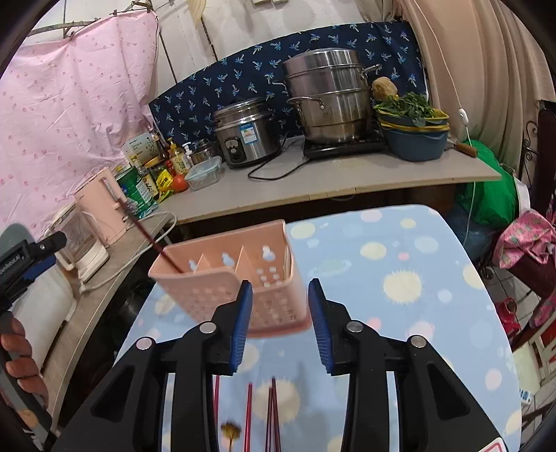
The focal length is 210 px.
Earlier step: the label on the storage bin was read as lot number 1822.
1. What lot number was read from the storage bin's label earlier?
Lot number 1822.
2. Give me the depth of the chopstick at x=149, y=237.
About 0.267 m from the camera.
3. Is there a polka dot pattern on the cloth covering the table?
Yes, the tablecloth has pale polka dots.
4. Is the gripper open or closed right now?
The gripper is open, with its two black jaws apart.
5. Camera distance of pixel x=423, y=292?
It's 0.255 m away.
6. What depth does the camera see the caddy at x=222, y=282 at?
Looks like 0.218 m.
7. Let me know whether pixel x=217, y=356 is farther from the camera than 0.16 m.
no
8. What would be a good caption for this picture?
A black gripper reaches toward a pink divided holder on a polka dot tablecloth in a busy kitchen.
